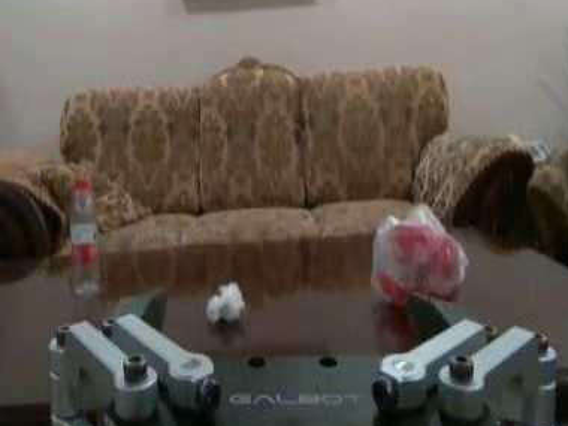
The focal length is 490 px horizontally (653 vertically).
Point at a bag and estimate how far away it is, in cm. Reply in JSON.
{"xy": [419, 260], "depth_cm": 87.2}
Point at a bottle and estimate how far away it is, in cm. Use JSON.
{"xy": [82, 224], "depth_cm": 110.9}
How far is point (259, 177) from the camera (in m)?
2.401
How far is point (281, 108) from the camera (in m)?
2.460
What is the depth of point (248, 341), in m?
0.817
